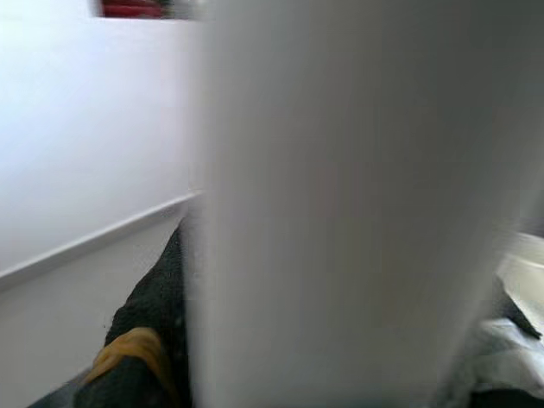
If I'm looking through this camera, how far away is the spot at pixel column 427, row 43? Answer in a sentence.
From the lens, the spot at pixel column 427, row 43 is about 2.5 inches away.
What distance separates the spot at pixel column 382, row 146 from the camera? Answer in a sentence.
The camera's distance to the spot at pixel column 382, row 146 comes out to 2.7 inches.
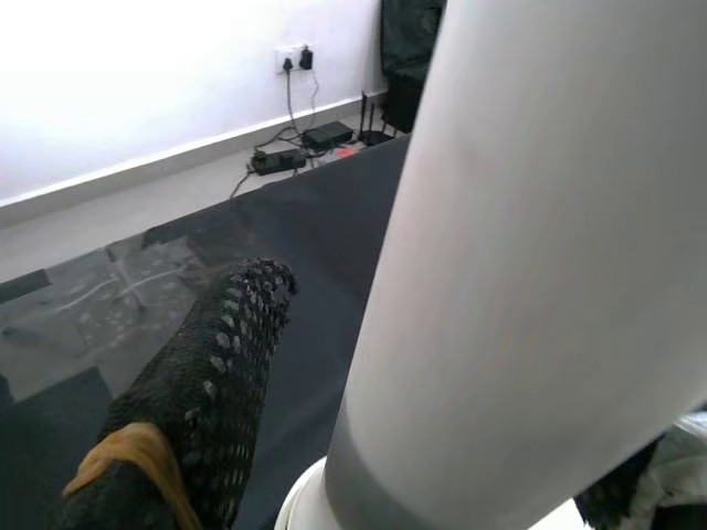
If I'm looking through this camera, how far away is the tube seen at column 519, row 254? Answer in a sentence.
From the lens, the tube seen at column 519, row 254 is about 2.2 inches away.
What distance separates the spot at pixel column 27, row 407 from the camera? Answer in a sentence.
The camera's distance to the spot at pixel column 27, row 407 comes out to 7.5 inches.
